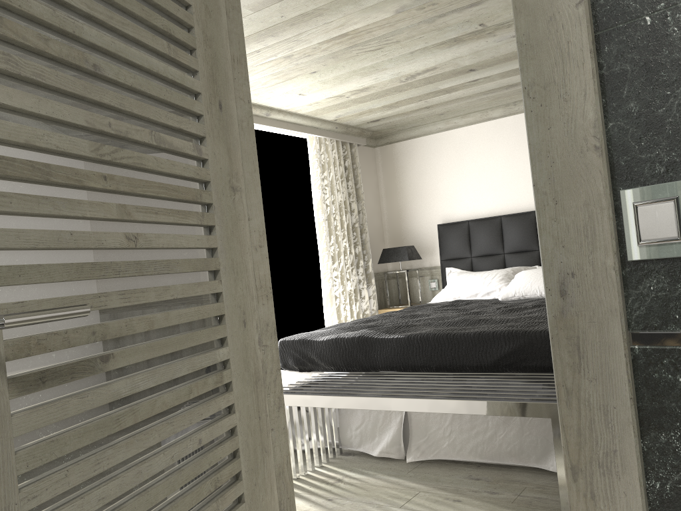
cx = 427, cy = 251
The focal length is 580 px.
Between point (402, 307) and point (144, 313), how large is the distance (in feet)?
17.2

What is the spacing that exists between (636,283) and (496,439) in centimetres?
250

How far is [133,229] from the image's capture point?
1.39 metres

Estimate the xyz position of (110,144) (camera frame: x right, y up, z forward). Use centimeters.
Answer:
(-73, 25, 135)

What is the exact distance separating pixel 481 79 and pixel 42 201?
178 inches

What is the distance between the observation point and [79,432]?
1.14 metres

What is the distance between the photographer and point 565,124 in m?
1.10

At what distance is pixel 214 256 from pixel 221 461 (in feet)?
1.92

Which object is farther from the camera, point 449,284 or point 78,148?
point 449,284

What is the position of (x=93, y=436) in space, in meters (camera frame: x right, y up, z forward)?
(-0.67, -0.37, 1.17)

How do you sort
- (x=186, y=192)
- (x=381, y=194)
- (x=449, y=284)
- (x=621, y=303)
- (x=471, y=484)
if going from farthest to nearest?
(x=381, y=194) > (x=449, y=284) > (x=471, y=484) > (x=186, y=192) > (x=621, y=303)

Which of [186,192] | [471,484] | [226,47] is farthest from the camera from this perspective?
[471,484]

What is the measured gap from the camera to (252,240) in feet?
6.41

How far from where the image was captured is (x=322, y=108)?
220 inches

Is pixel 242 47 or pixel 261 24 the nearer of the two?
pixel 242 47

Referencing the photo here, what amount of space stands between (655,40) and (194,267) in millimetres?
1251

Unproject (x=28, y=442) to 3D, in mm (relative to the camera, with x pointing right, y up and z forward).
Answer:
(-721, -345, 1050)

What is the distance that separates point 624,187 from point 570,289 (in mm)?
215

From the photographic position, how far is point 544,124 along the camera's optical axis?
113 centimetres

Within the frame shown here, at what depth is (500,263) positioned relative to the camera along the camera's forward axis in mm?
6320

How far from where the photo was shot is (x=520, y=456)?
3269mm

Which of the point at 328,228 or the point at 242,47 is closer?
the point at 242,47

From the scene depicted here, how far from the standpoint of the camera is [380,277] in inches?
279
